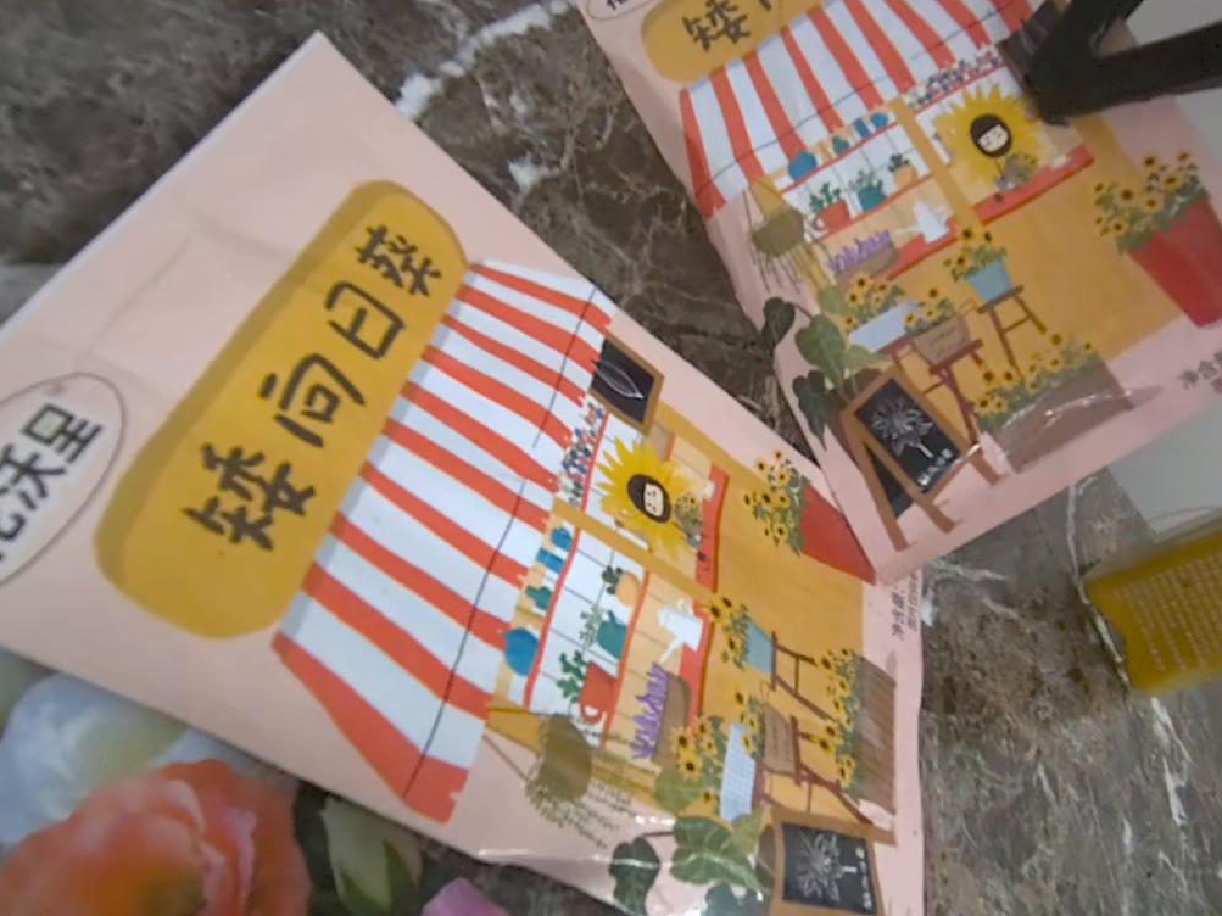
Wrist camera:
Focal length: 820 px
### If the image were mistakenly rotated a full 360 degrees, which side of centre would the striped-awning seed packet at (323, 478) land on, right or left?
Left

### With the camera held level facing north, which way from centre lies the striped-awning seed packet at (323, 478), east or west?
West

